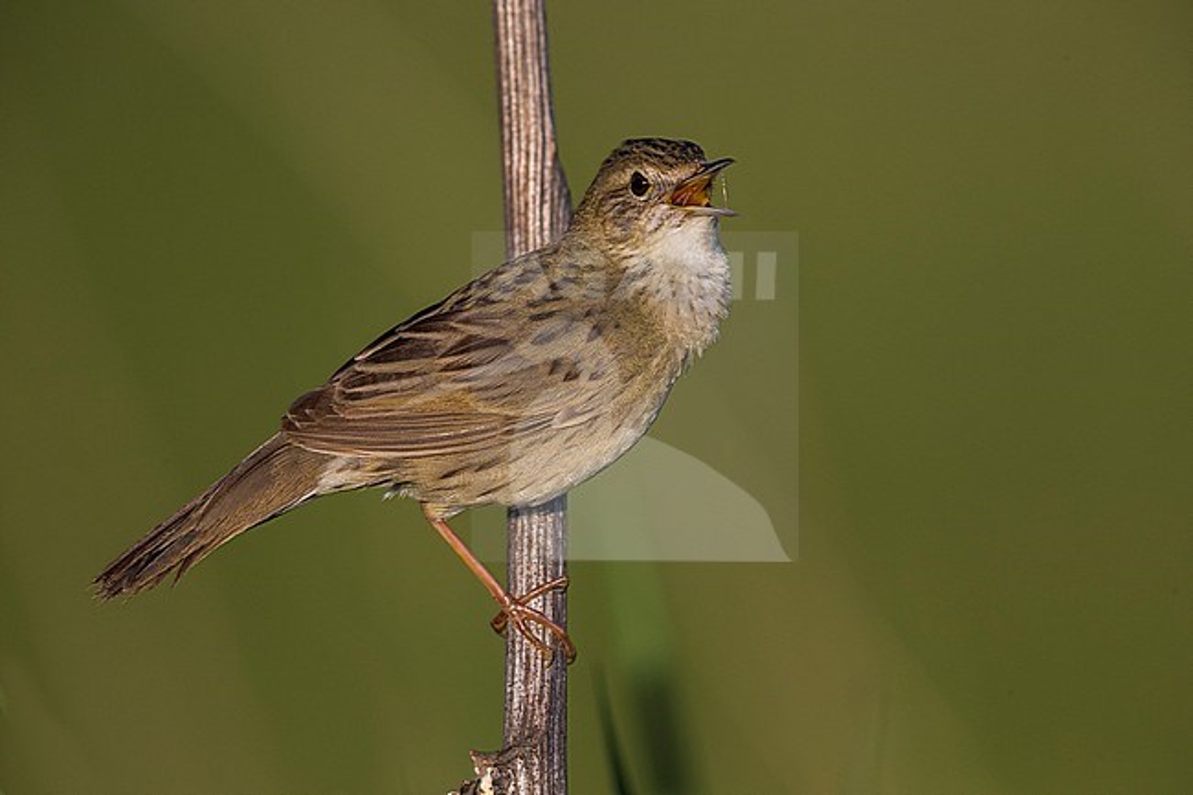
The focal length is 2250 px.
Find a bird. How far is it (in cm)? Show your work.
Position in the image: (496, 380)
Endpoints: (100, 595), (727, 215)
Size in pixels = sqrt((727 - 100)**2 + (595 - 215)**2) = 733 px
True size ~ 12.5 cm
Depth = focal length * true size / size in pixels = 2250 * 12.5 / 733 = 38.4 cm
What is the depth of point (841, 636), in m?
0.431
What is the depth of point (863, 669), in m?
0.423
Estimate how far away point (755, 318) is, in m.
0.389
